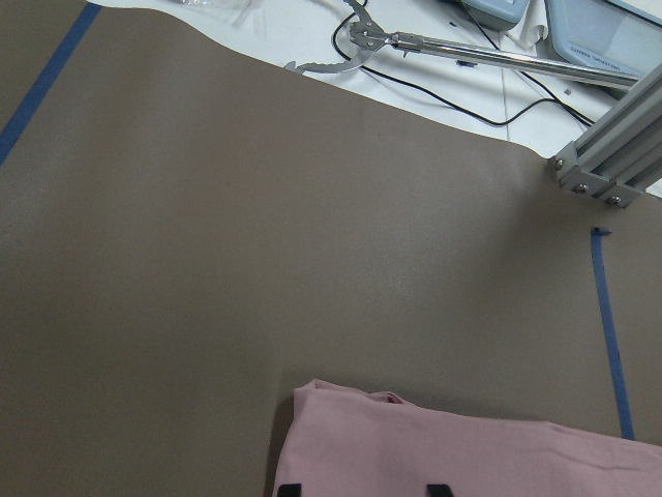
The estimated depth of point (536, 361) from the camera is thirty centimetres.
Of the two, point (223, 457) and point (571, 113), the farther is point (571, 113).
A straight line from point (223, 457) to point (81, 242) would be thirteen centimetres long.
